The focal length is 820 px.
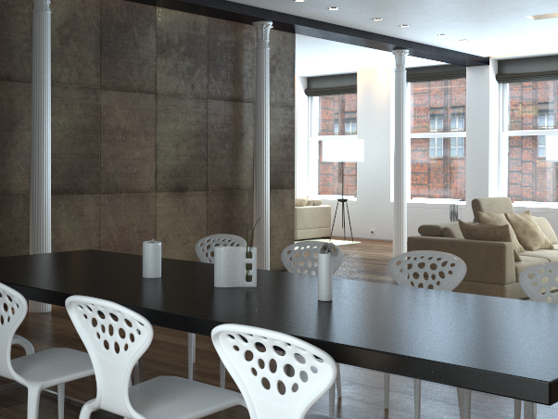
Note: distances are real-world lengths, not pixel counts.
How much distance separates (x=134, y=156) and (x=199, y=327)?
17.9ft

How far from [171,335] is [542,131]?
28.5 feet

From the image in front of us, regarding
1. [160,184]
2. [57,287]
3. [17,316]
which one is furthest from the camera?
[160,184]

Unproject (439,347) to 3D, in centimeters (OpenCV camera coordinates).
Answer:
(47, 40, 249)

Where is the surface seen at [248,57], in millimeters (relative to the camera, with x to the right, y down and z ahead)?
(-347, -1756, 9386)

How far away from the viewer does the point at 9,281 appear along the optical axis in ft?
12.1

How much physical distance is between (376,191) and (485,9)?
582 cm

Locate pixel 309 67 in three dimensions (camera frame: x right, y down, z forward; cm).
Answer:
(52, -246, 1419)

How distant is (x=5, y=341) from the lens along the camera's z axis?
3.15 m

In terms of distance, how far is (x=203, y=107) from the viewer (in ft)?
29.0

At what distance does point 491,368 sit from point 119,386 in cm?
120

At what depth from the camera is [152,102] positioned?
8274 millimetres

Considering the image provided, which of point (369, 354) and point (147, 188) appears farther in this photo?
point (147, 188)

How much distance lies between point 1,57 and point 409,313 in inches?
201

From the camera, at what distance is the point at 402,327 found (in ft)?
9.10

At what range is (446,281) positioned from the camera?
4159mm

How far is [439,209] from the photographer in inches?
543

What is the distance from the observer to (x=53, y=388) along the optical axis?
15.2ft

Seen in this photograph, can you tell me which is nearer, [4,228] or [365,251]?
[4,228]

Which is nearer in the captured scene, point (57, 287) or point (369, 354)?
point (369, 354)

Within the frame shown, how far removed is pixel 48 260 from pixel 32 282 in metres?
0.85

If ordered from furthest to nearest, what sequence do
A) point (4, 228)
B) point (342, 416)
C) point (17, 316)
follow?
point (4, 228)
point (342, 416)
point (17, 316)

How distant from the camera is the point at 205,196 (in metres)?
8.92
